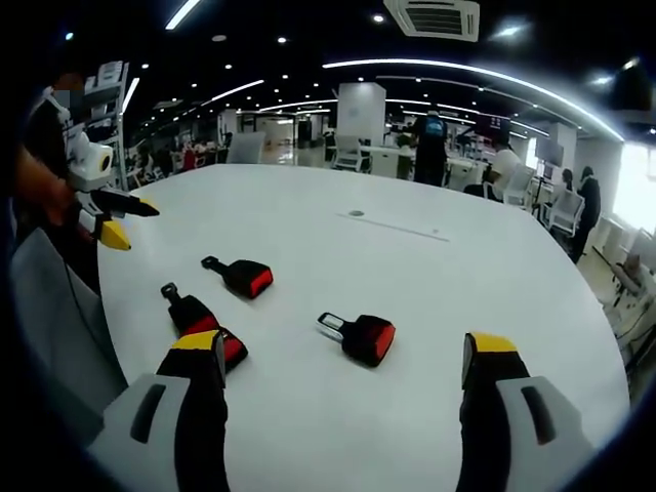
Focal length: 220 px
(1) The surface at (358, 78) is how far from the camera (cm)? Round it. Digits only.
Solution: 478
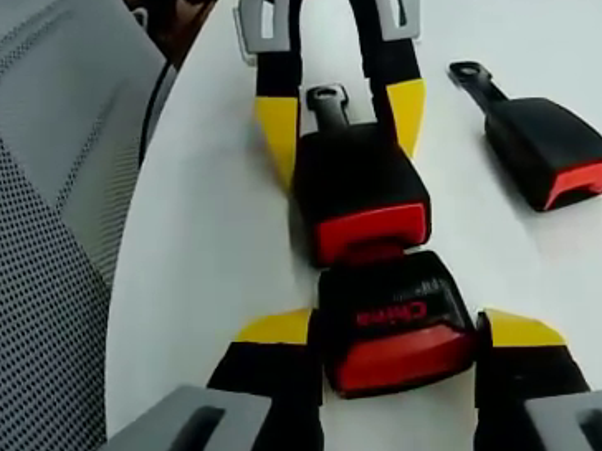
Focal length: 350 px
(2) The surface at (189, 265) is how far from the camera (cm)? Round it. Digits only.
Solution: 18
